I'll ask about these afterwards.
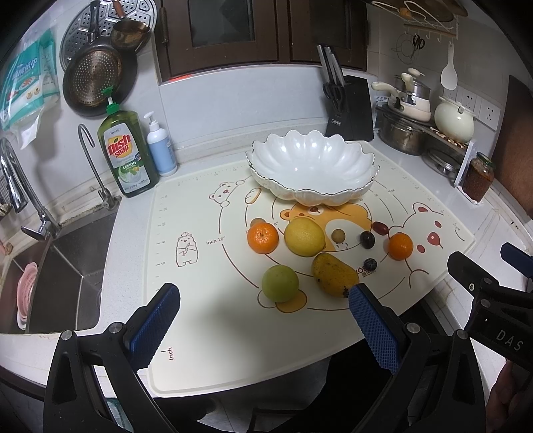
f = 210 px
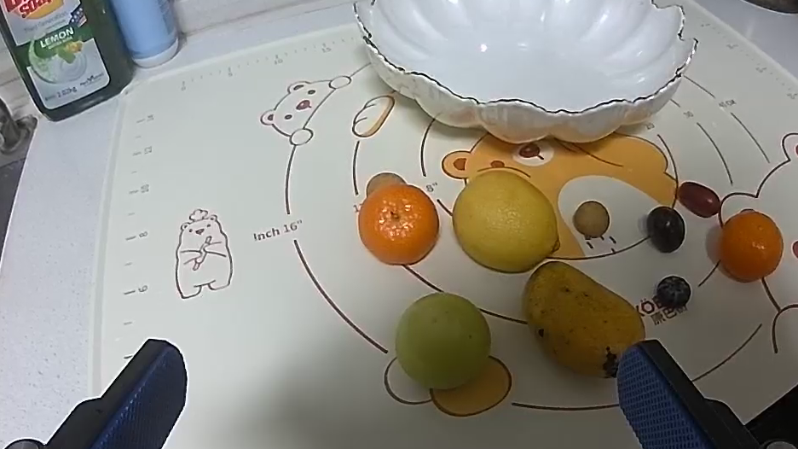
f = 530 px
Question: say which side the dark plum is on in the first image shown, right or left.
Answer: right

